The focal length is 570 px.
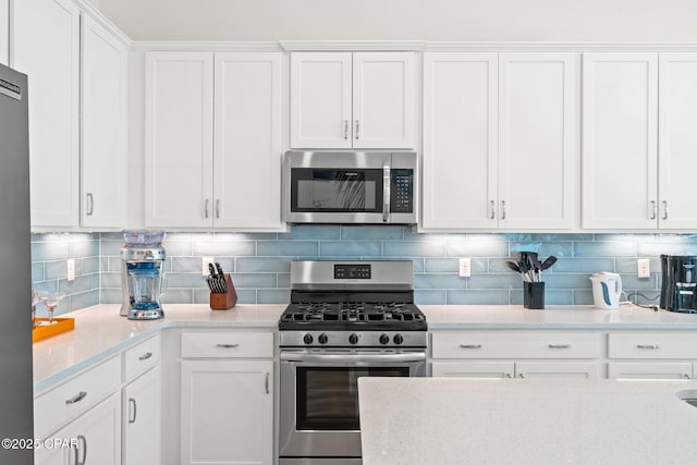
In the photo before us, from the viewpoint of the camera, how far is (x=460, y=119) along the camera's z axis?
3158 mm

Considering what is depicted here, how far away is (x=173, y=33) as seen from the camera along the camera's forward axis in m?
3.57

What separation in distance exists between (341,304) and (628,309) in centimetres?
166

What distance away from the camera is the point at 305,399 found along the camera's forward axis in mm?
2818

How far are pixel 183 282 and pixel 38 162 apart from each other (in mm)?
1397

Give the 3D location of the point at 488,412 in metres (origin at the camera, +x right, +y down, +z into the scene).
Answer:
(0.33, 0.42, 1.33)

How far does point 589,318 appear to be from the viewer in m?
2.99

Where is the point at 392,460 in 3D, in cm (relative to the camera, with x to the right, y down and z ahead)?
(8, 43, 107)

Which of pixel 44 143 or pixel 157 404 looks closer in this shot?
pixel 44 143

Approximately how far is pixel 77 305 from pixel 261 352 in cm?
114

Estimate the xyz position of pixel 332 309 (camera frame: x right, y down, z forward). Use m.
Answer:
(-0.09, 0.42, 3.10)

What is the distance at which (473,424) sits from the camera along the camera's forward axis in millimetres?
1255

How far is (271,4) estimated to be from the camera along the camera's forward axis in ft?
11.7

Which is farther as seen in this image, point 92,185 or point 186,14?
point 186,14

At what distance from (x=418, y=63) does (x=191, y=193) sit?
1.46 metres

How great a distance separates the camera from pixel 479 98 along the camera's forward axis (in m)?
3.15

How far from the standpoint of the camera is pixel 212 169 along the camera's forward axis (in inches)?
124

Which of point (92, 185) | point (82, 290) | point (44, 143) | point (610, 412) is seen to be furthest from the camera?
point (82, 290)

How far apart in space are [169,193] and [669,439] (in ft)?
8.80

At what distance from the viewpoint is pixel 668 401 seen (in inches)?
55.4

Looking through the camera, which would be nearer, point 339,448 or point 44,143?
point 44,143

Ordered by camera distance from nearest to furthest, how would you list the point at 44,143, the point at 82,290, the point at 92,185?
the point at 44,143
the point at 92,185
the point at 82,290

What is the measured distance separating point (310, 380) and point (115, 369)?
93 centimetres
